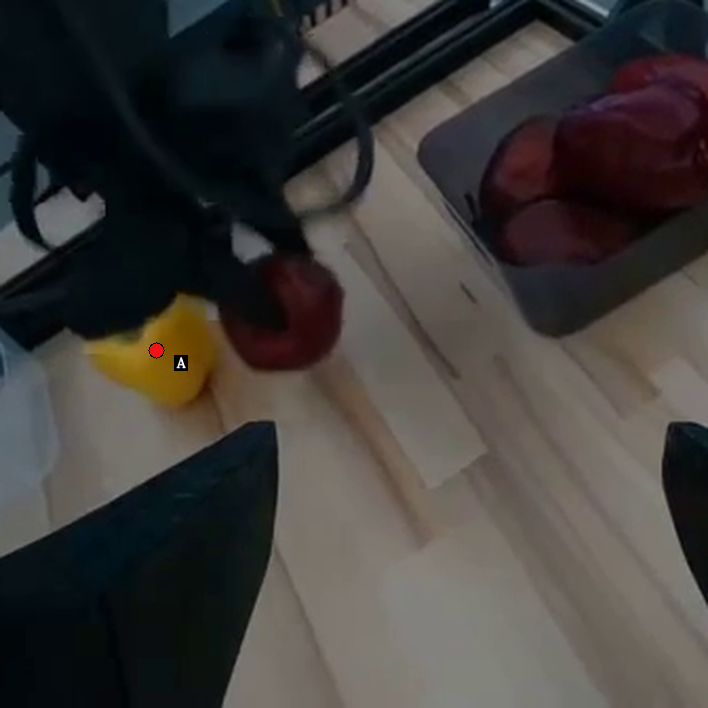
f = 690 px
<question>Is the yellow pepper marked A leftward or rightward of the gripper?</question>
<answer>To center on the yellow pepper marked A, the arm must translate left.</answer>
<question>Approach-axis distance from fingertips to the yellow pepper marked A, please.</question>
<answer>In the gripper's forward direction, the gap from the tips to the yellow pepper marked A measures 30.3 cm.</answer>
